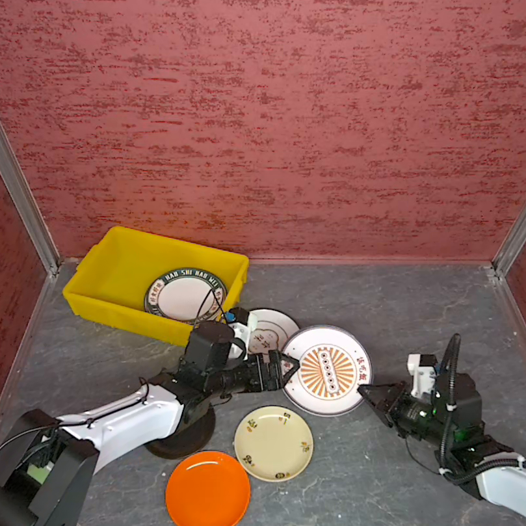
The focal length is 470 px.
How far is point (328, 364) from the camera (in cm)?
90.5
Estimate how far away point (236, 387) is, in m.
0.773
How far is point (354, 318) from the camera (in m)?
1.136
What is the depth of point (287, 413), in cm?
95.3
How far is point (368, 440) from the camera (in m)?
0.932
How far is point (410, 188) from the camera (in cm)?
111.3
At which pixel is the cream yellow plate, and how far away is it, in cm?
(273, 443), 91.7 cm
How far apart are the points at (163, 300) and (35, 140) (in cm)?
43.9
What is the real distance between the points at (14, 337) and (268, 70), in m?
0.825
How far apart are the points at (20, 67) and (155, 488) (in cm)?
83.4
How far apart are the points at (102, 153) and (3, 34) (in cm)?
26.8
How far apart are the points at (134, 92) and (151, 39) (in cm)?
10.7
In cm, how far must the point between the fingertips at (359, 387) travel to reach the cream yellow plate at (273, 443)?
20.0
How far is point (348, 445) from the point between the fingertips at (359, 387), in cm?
13.3
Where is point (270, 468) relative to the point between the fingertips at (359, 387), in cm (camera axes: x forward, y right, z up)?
0.0, -16.5, -15.2
